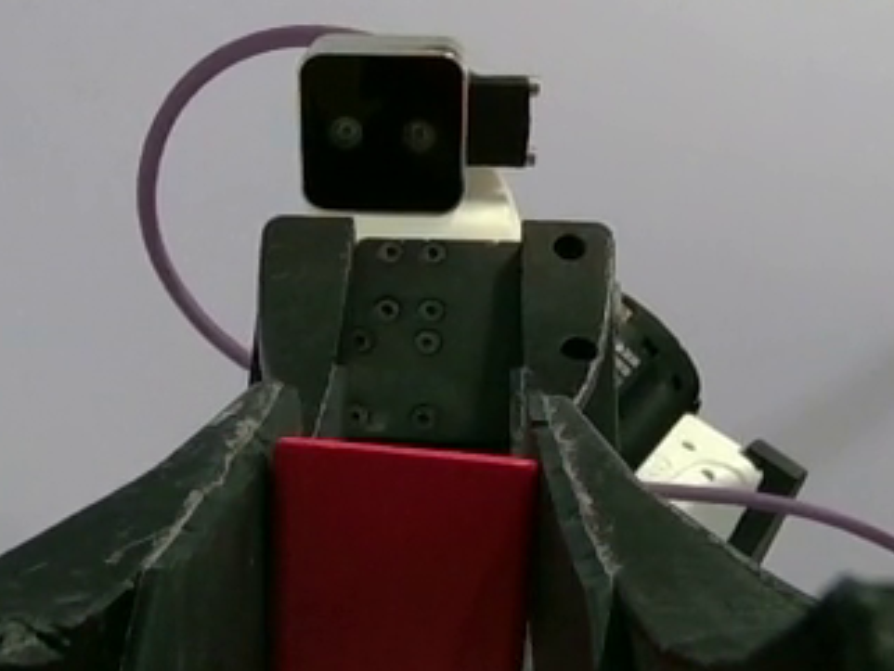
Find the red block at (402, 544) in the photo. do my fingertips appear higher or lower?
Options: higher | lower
higher
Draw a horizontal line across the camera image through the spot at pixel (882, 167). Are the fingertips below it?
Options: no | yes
yes
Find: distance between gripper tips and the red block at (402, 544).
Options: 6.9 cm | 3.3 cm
3.3 cm
